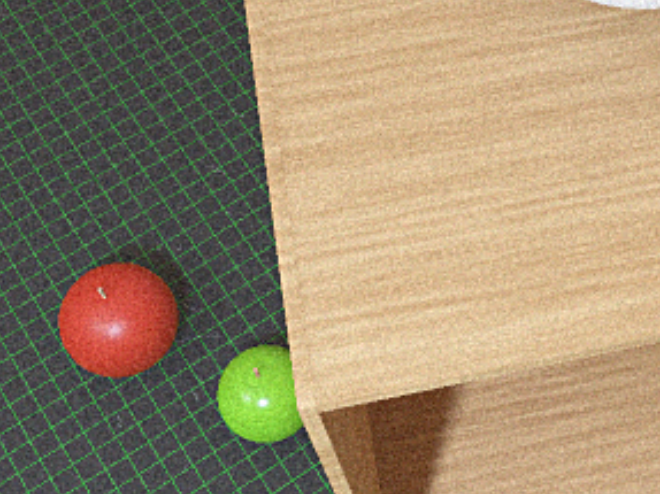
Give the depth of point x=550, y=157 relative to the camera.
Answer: Looking through the camera, point x=550, y=157 is about 48 centimeters away.
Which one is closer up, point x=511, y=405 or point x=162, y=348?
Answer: When point x=511, y=405 and point x=162, y=348 are compared by distance to the camera, the closer is point x=511, y=405.
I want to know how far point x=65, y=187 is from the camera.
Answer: Point x=65, y=187 appears at a camera distance of 107 centimeters.
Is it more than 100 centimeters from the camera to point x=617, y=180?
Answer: Nope.
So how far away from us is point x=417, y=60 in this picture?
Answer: Point x=417, y=60 appears at a camera distance of 51 centimeters.
